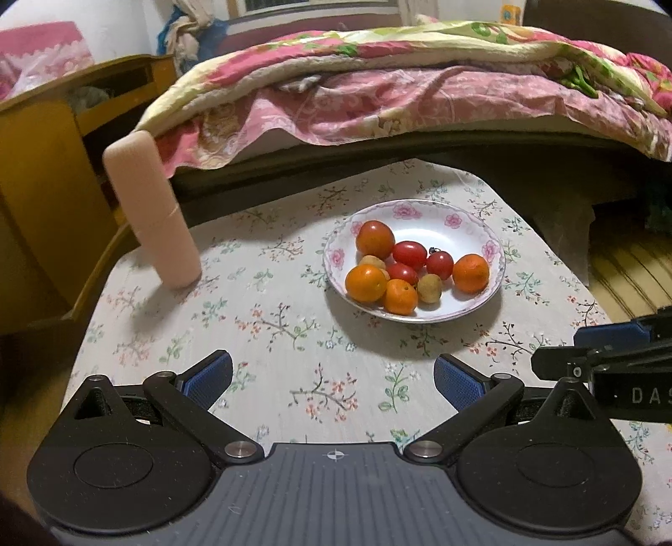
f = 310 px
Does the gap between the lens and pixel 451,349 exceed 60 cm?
No
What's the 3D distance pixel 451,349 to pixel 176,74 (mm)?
1741 mm
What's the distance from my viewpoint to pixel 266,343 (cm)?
28 cm
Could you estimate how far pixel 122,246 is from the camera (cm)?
75 cm
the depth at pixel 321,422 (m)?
0.23 m
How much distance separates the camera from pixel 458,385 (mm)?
113 mm
